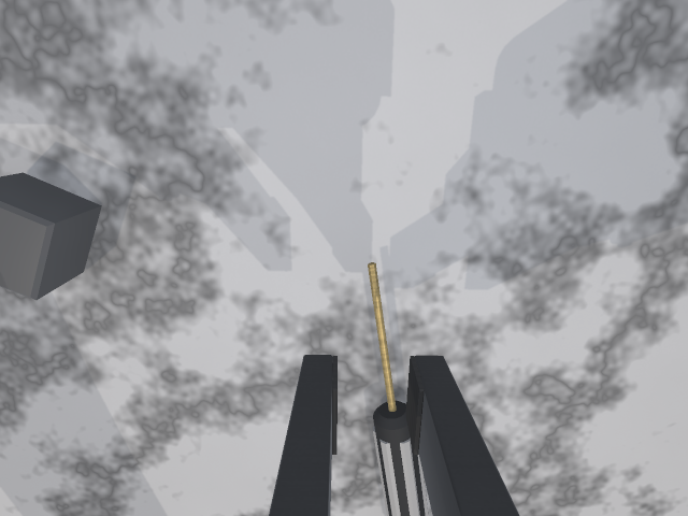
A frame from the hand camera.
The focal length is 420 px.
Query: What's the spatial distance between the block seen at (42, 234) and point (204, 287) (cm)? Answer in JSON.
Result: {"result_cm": 5.8}
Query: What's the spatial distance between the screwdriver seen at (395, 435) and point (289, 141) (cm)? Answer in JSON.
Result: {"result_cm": 12.5}
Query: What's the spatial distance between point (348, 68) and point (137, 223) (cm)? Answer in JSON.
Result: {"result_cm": 9.9}
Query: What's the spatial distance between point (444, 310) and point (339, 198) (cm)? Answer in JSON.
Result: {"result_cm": 6.4}
